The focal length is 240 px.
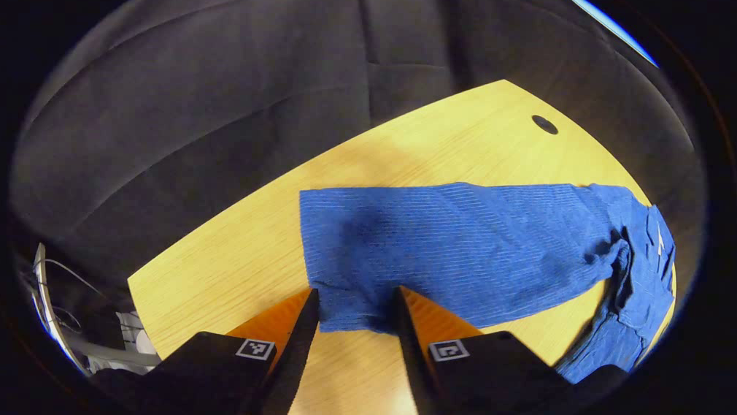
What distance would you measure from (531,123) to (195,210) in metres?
0.709

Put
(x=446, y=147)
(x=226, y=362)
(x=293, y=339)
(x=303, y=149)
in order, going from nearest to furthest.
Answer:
(x=226, y=362) < (x=293, y=339) < (x=446, y=147) < (x=303, y=149)

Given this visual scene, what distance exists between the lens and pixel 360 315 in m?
0.134

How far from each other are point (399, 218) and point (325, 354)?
126 mm

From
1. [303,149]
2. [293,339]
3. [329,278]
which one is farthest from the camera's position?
[303,149]

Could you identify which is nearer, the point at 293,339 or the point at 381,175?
the point at 293,339

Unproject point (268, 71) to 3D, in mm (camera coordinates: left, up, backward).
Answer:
(195, 311, -360)

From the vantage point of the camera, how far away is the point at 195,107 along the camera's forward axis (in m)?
0.306

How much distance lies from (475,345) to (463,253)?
105 mm

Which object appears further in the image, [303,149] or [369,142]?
[303,149]

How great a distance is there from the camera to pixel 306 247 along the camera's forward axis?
16.4 cm

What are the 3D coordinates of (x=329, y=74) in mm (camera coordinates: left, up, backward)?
(86, 349, -455)

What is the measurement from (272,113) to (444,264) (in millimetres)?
471

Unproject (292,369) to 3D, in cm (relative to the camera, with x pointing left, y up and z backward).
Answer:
(3.0, -7.5, -7.0)

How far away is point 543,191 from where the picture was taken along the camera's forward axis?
20.0 centimetres

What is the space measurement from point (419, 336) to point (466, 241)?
108 mm

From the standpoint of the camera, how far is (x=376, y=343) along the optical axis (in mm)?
126

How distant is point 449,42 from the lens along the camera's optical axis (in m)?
0.432

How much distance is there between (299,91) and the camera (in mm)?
442

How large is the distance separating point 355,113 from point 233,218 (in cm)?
51.5

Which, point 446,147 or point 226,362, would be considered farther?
point 446,147

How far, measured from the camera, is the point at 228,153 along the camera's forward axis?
0.426 m

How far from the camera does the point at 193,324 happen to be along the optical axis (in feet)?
0.402
